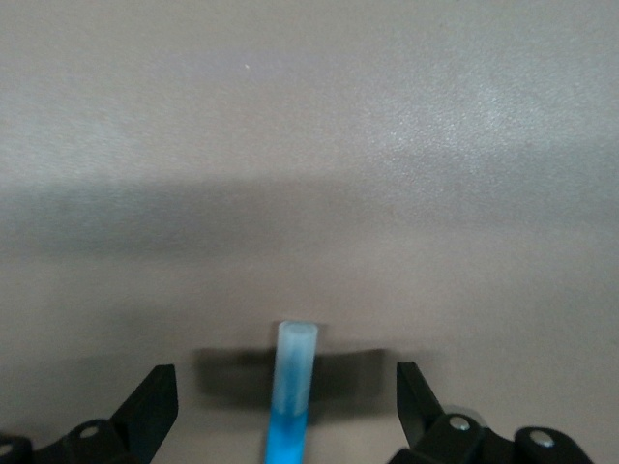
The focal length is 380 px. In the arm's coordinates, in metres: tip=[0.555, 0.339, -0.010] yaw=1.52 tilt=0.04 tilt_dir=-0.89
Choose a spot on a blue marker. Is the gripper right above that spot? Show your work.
Blue marker: at (292, 395)
Going straight down, the gripper lands at: (287, 369)
Gap right in the picture ≈ 0.003 m
Gap up in the picture ≈ -0.004 m
Picture right, in the arm's axes = (cos(yaw), sin(yaw)) = (cos(1.52), sin(1.52)) = (0.051, 0.999)
Picture up, in the arm's axes = (-sin(yaw), cos(yaw)) = (-0.999, 0.051)
Move = gap right · picture right + gap up · picture up = 0.003 · (0.051, 0.999) + (-0.004) · (-0.999, 0.051) = (0.004, 0.003) m
Goal = tip + move = (0.555, 0.339) + (0.004, 0.003) = (0.559, 0.342) m
Length of the move = √(0.004² + 0.003²) = 0.005 m
Lined up (within 0.02 m)? 0.005 < 0.02, so yes
